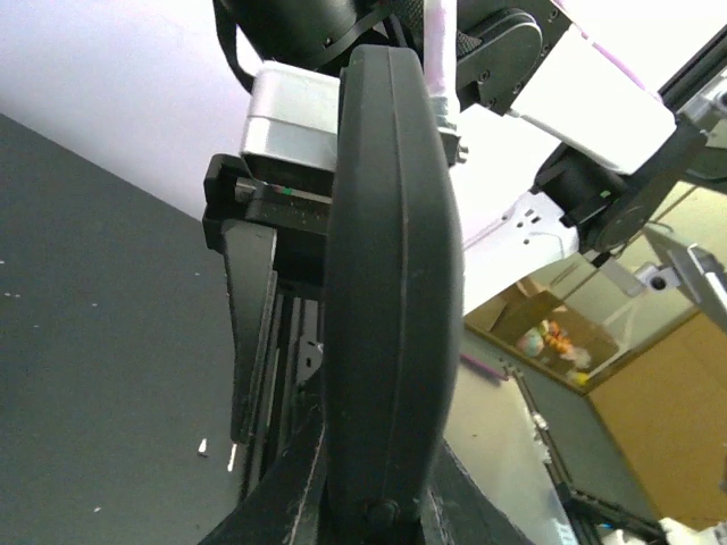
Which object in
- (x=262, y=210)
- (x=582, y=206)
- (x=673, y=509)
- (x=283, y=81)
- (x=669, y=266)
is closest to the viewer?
(x=283, y=81)

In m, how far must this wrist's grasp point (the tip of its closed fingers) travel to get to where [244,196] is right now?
0.114

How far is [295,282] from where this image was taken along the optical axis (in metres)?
0.209

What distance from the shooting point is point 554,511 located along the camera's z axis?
27.01 inches

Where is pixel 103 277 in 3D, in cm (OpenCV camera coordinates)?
(-27.1, 0.2, 46.1)

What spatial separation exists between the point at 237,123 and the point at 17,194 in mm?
285

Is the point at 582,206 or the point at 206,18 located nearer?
the point at 582,206

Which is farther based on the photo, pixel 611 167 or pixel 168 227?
pixel 168 227

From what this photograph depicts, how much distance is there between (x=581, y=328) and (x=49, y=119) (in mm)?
3612

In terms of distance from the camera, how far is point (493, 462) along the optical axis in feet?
2.219

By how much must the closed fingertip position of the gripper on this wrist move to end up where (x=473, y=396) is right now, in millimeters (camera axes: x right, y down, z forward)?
(191, 180, 691)

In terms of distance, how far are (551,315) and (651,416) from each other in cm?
99.4

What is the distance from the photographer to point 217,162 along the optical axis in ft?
0.573

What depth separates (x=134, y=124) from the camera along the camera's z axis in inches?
24.72

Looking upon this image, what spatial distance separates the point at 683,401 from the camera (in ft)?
10.151

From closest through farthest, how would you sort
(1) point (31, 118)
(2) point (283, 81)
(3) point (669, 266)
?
(2) point (283, 81)
(1) point (31, 118)
(3) point (669, 266)

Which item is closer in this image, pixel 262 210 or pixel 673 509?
pixel 262 210

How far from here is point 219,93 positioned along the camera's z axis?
61.4 centimetres

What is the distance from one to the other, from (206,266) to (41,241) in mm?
182

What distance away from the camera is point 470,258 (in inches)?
16.43

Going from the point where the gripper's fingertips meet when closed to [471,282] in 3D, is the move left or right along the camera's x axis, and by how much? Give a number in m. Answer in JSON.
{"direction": "right", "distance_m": 0.099}

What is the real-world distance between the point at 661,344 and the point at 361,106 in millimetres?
4079

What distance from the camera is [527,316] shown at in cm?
343.2

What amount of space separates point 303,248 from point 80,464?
0.280m

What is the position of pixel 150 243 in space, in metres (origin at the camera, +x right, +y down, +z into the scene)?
(-0.262, -0.040, 0.543)

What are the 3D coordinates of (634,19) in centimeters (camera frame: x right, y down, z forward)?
(36.7, -34.8, 59.9)

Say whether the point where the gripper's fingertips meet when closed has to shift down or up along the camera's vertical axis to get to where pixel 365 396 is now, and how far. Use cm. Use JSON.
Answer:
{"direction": "up", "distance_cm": 1.9}
